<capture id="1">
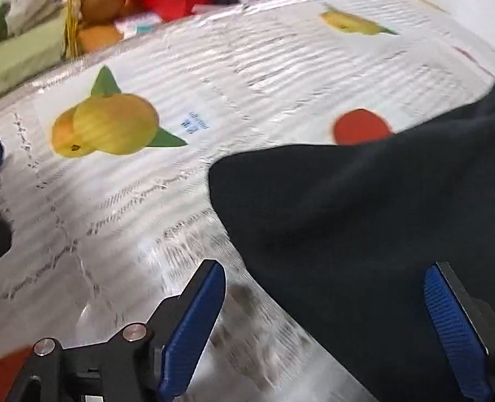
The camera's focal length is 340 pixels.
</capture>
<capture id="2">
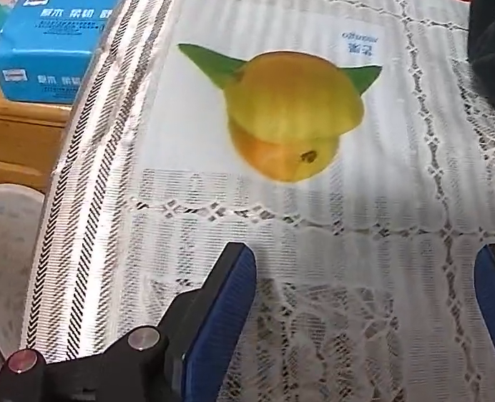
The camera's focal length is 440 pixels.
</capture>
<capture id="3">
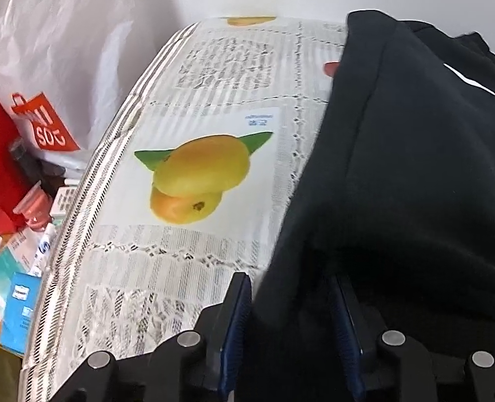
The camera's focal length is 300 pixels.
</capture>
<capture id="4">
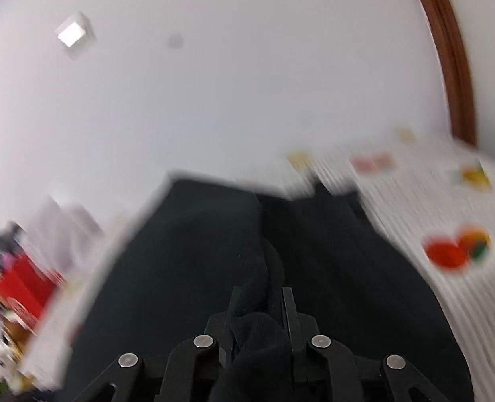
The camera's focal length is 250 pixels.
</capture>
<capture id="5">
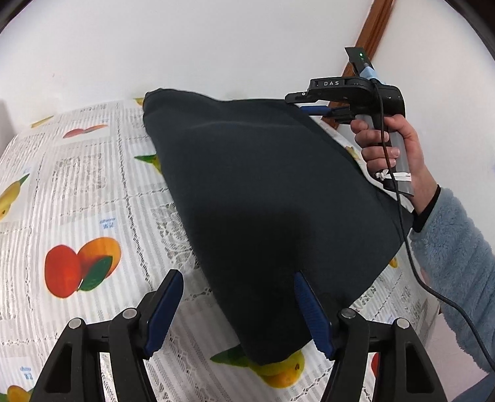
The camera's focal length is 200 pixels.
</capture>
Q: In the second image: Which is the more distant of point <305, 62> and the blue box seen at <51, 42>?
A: The blue box seen at <51, 42>.
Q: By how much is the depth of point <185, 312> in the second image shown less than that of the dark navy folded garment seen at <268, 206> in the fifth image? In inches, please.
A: 2.6 inches.
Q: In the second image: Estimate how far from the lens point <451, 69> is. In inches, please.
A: 7.3 inches.
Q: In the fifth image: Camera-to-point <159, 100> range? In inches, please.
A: 10.2 inches.
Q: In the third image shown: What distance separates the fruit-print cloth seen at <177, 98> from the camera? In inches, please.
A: 8.7 inches.
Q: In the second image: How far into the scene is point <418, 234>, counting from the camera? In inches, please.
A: 5.7 inches.
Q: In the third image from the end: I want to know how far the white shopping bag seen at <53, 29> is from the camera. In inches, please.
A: 8.9 inches.
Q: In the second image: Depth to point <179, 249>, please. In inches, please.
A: 5.3 inches.
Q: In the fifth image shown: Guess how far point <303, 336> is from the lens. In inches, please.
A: 4.3 inches.
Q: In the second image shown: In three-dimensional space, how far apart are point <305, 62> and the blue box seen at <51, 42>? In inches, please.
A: 9.2 inches.
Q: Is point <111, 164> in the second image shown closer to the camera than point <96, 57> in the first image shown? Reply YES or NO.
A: YES.
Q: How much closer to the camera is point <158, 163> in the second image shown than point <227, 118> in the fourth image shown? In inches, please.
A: 13.5 inches.
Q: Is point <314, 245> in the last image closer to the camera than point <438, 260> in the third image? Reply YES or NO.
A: NO.
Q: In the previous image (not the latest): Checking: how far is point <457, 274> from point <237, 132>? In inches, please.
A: 17.9 inches.
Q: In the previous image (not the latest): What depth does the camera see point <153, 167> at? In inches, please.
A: 21.3 inches.
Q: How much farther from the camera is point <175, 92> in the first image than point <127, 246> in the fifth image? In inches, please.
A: 1.6 inches.
